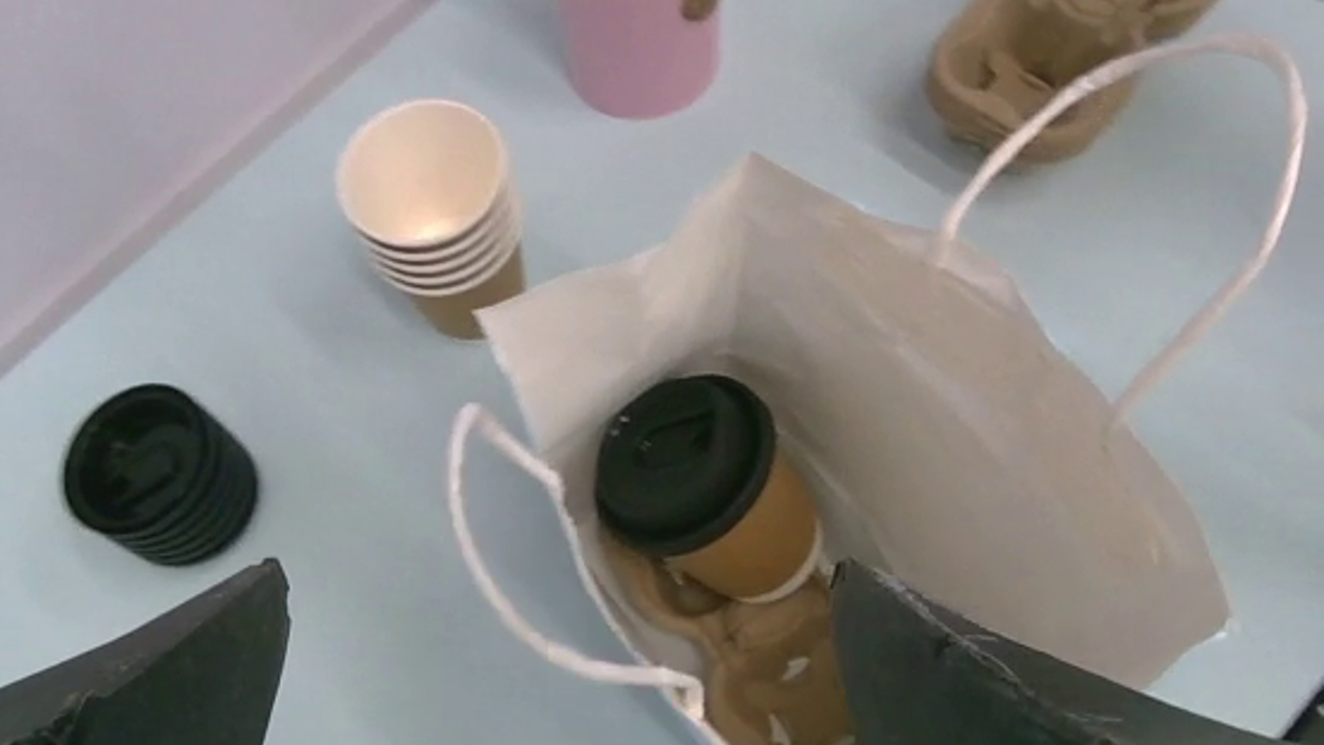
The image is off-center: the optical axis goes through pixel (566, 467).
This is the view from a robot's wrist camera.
Q1. Please provide the camera-relative position of the round black plastic lid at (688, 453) as an (x, y, z) triple in cm, using the convention x right, y down, z forward.
A1. (5.2, -0.6, 39.9)

